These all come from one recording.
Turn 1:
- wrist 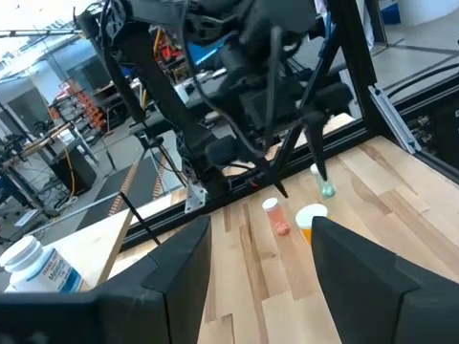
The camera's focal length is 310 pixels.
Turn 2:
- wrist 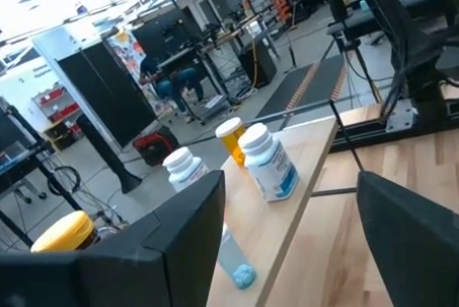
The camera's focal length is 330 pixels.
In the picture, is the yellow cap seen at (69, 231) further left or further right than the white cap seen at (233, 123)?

Left.

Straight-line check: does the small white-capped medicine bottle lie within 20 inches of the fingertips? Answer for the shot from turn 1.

Yes.

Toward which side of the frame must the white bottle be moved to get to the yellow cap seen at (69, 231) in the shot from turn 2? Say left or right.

Left.

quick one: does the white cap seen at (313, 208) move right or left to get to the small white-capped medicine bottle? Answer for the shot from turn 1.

Left.

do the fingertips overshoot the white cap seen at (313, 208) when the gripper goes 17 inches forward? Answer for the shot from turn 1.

Yes.

